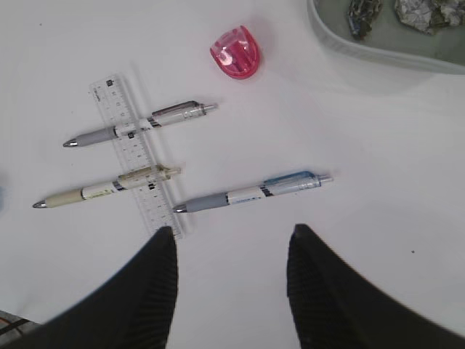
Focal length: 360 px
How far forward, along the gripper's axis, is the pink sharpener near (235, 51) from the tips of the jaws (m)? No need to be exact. Roughly 0.22m.
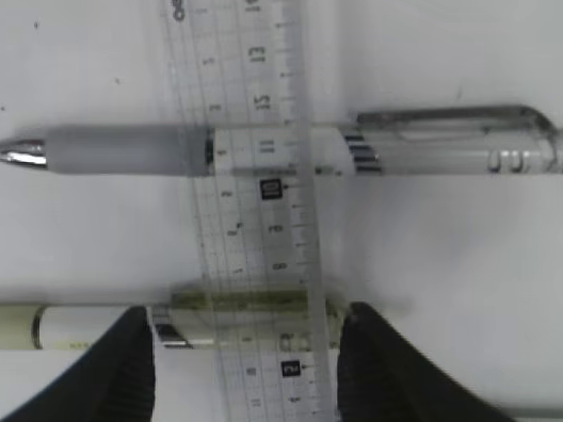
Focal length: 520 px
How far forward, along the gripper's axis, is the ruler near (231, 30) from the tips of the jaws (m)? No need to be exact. Roughly 0.02m.
